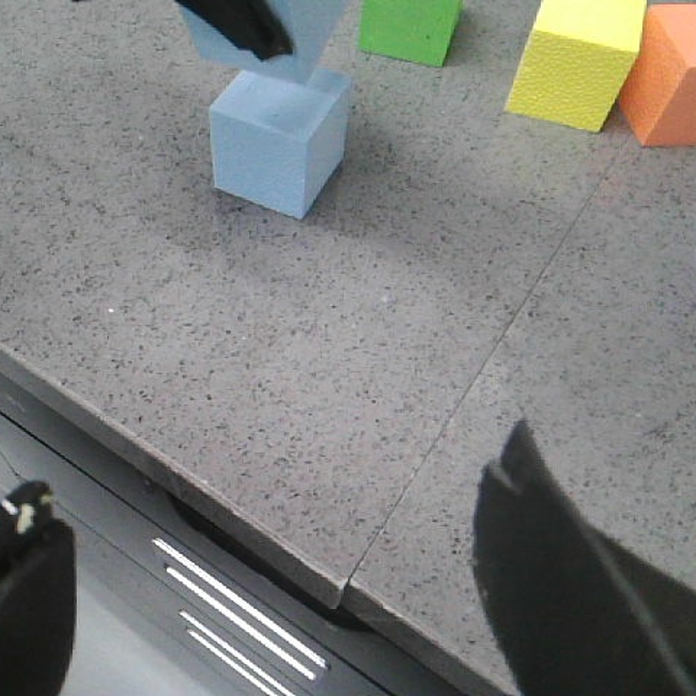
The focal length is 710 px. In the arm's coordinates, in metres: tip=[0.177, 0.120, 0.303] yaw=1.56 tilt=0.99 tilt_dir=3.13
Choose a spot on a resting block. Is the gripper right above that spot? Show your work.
Resting block: at (276, 129)
Spot straight below the gripper: below the image
Gap right in the image ≈ 0.008 m
Gap up in the image ≈ 0.262 m
Image right, in the arm's axes = (cos(yaw), sin(yaw)) = (cos(1.56), sin(1.56)) = (0.011, 1.000)
Image up, in the arm's axes = (-sin(yaw), cos(yaw)) = (-1.000, 0.011)
Move = gap right × image right + gap up × image up = 0.008 × (0.011, 1.000) + 0.262 × (-1.000, 0.011) = (-0.262, 0.011) m
Goal = tip + move = (0.177, 0.120) + (-0.262, 0.011) = (-0.085, 0.131) m
Length of the move = √((-0.262)² + 0.011²) = 0.262 m
Lined up (within 0.02 m)? 0.262 ≥ 0.02, so no
